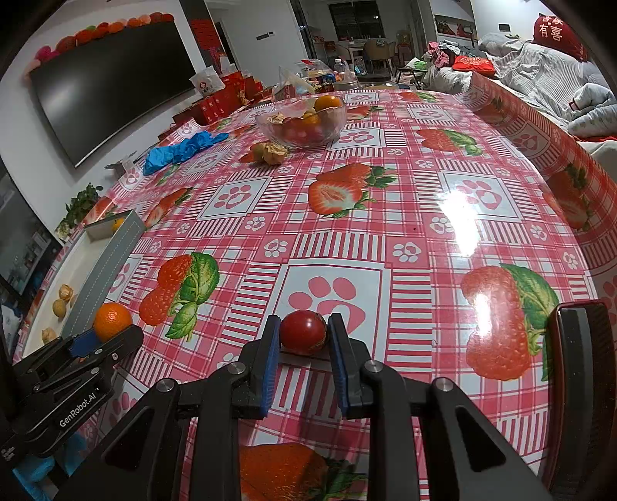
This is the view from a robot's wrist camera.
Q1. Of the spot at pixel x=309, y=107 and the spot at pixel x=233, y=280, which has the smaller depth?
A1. the spot at pixel x=233, y=280

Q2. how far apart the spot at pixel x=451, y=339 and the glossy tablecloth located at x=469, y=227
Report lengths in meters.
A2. 0.092 m

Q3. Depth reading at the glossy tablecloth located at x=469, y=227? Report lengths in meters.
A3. 0.146 m

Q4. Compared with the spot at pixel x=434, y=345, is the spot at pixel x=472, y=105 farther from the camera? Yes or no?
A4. yes

